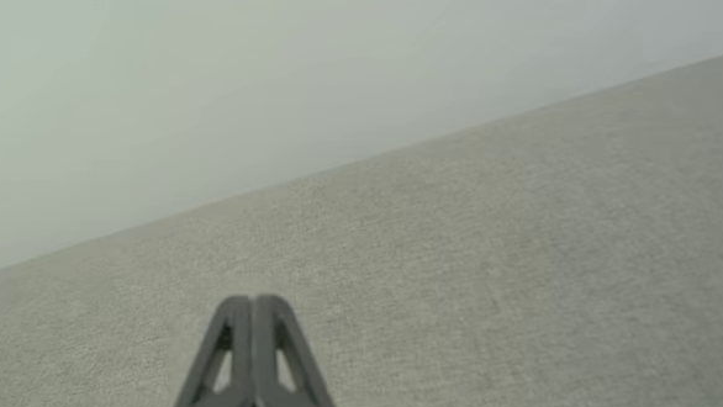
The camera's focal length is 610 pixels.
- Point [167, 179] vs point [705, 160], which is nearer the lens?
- Point [705, 160], by the look of it.
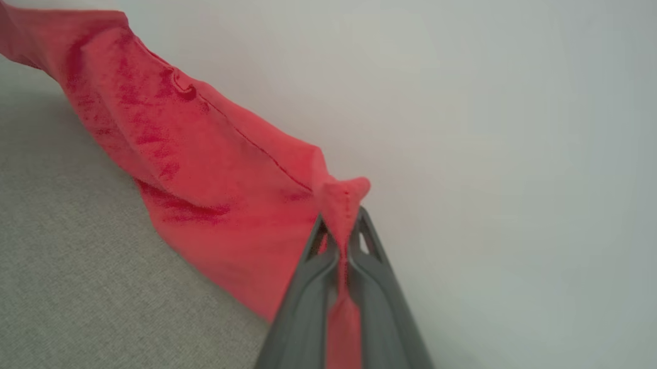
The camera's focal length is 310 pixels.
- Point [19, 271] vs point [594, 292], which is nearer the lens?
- Point [19, 271], by the look of it.
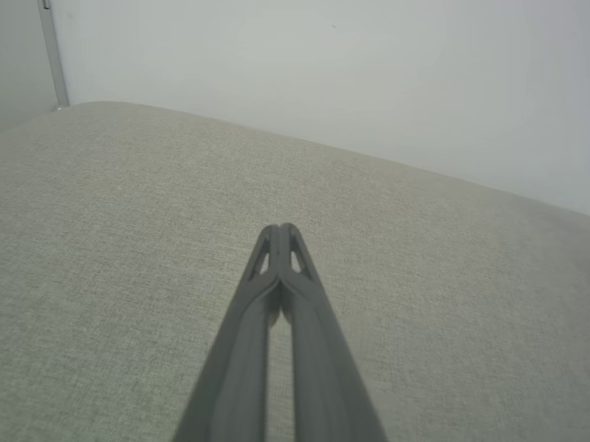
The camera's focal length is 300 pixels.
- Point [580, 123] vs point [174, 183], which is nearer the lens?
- Point [174, 183], by the look of it.
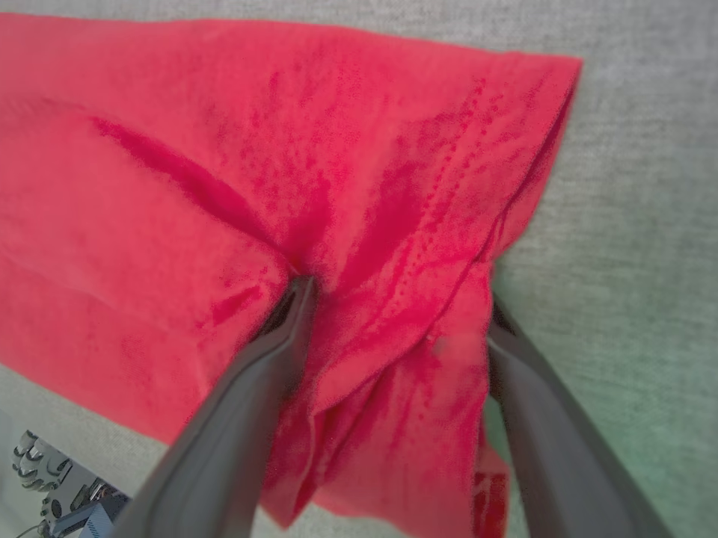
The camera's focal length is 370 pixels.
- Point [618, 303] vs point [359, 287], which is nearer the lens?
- Point [618, 303], by the look of it.
